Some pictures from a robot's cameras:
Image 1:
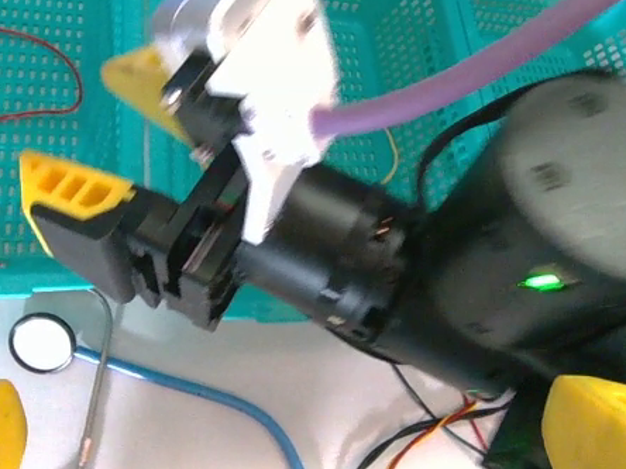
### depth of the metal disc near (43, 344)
376 mm

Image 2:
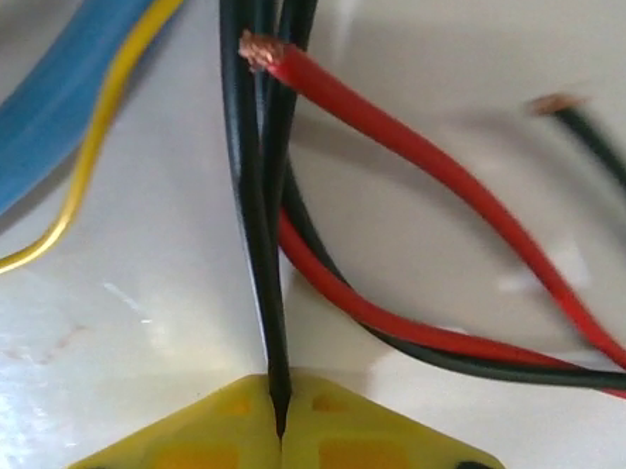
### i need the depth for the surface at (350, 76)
67 mm

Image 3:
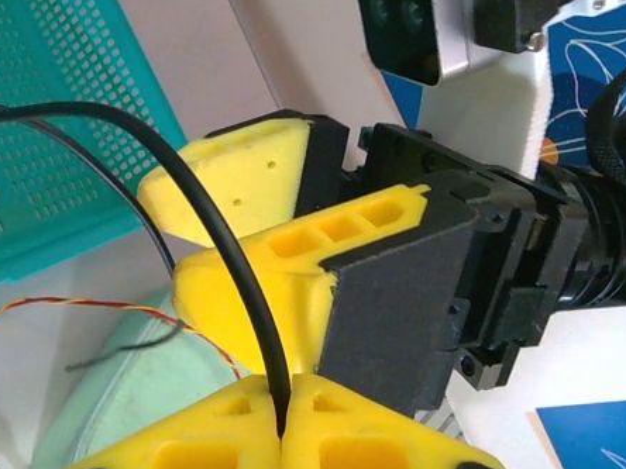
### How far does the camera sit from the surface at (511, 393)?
791 mm

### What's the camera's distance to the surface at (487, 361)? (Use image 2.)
98 mm

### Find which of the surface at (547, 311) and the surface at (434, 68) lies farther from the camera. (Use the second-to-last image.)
The surface at (547, 311)

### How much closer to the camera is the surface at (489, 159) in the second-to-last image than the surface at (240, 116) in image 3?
649 mm

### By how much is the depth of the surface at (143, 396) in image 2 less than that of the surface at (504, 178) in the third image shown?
69 mm

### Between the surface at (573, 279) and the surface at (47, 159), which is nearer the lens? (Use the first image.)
The surface at (573, 279)

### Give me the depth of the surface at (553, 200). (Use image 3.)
150 mm

